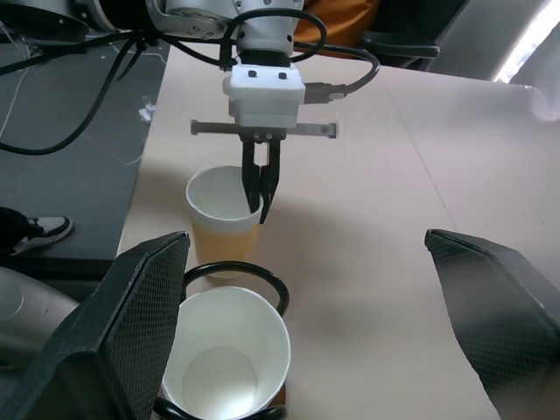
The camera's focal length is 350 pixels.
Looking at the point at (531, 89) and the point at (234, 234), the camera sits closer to the point at (234, 234).
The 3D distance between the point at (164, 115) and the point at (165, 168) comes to 111 millimetres.
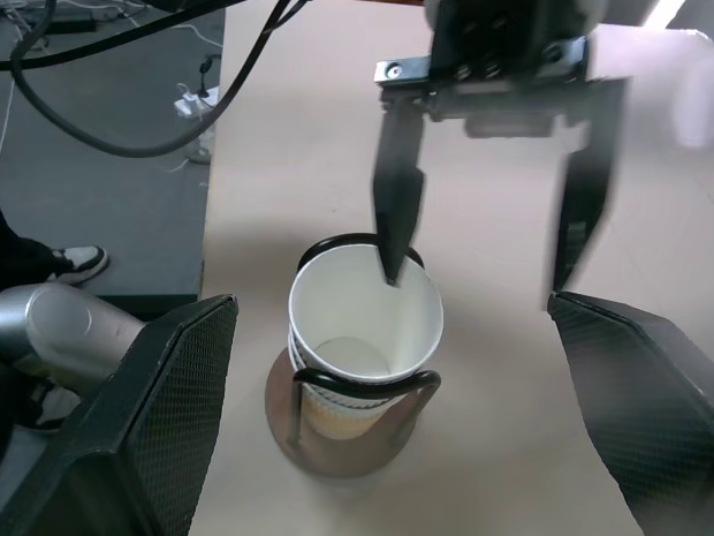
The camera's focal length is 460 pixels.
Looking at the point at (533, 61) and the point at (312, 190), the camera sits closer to the point at (533, 61).
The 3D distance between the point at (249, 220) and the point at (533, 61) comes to 283 millimetres.
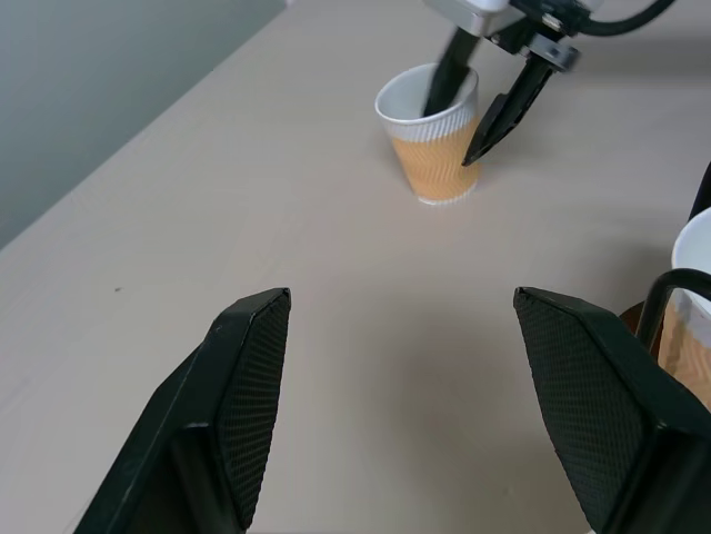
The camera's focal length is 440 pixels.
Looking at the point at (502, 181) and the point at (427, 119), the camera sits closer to the point at (427, 119).
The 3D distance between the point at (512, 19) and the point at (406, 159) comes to 119 millimetres.
